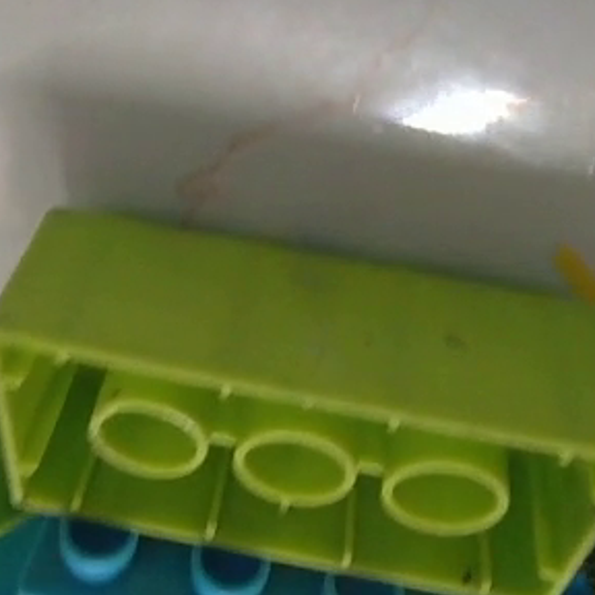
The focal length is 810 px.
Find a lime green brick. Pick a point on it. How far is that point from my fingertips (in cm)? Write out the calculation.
Where the fingertips would meet: at (270, 480), depth ≈ 9.4 cm
Lime green brick: at (325, 335), depth ≈ 8.0 cm
Ahead = object depth − fingertip depth = 8.0 − 9.4 = -1.4 cm
Right of the fingertips ≈ 0.5 cm
Down from the fingertips ≈ -1.9 cm
Straight-line distance = √(ahead² + right² + down²) = √((-1.4)² + 0.5² + (-1.9)²) = 2.4 cm
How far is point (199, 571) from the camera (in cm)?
9.4
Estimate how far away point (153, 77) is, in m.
0.082
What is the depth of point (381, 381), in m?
0.078
